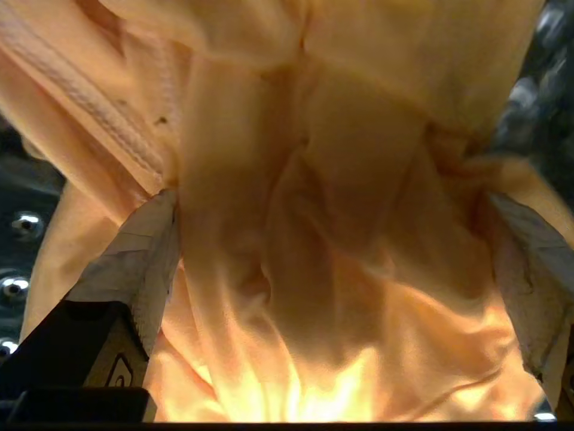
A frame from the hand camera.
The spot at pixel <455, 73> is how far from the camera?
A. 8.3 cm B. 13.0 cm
B
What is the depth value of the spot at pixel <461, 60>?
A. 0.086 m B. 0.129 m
B
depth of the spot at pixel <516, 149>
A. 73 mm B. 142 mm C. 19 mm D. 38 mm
B
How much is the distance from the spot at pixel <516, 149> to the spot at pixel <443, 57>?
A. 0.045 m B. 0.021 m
A
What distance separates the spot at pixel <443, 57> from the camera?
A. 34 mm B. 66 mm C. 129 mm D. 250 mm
C
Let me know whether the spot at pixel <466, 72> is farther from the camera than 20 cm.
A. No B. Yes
A
